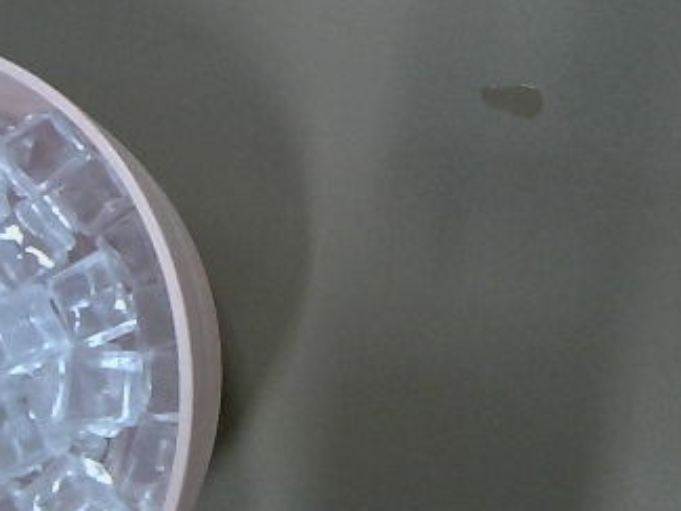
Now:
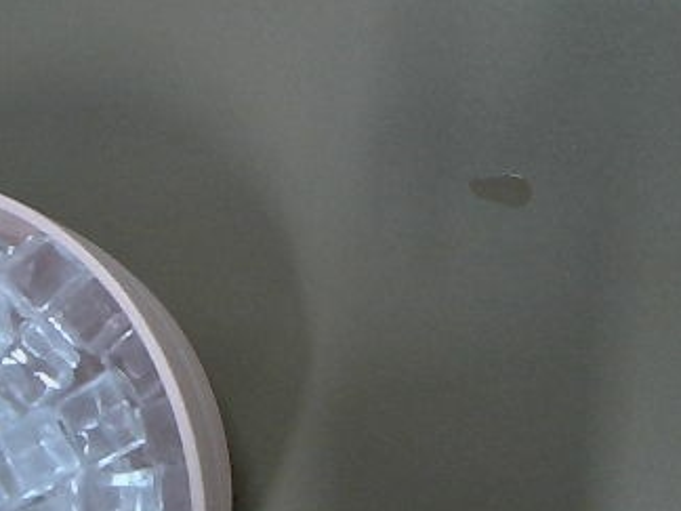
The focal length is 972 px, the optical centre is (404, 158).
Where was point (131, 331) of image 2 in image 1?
[129, 216]
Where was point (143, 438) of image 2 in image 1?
[135, 320]
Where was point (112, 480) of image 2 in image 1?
[101, 362]
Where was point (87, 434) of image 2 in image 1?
[78, 312]
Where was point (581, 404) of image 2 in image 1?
[581, 319]
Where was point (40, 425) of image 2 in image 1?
[32, 302]
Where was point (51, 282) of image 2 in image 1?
[50, 163]
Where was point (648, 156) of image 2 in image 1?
[665, 72]
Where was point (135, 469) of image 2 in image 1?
[125, 352]
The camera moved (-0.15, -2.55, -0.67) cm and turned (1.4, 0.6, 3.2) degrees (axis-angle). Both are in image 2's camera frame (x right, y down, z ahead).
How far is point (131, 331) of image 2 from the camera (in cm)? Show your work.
Match in image 1: (129, 216)
Lens distortion: small
Without the rotation = (129, 216) rotated by (-1.4, -0.6, -3.2) degrees = (122, 256)
Disparity in y = 256 − 331 = -75 px
Pixels from centre = 256 − 158 = 98 px
Depth = (focal length × move down − pixels from centre × move ahead) ÷ disparity = (972 × (-2.55) − 98 × (-0.67)) ÷ (-75) = (-2478.6 − (-65.66)) ÷ (-75) = -2412.94 ÷ (-75) = 32.2 cm
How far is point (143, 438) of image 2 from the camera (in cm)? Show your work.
Match in image 1: (135, 320)
Lens distortion: small
Without the rotation = (135, 320) rotated by (-1.4, -0.6, -3.2) degrees = (133, 360)
Disparity in y = 360 − 438 = -78 px
Pixels from centre = 360 − 158 = 202 px
Depth = (focal length × move down − pixels from centre × move ahead) ÷ disparity = (972 × (-2.55) − 202 × (-0.67)) ÷ (-78) = (-2478.6 − (-135.34)) ÷ (-78) = -2343.26 ÷ (-78) = 30.0 cm
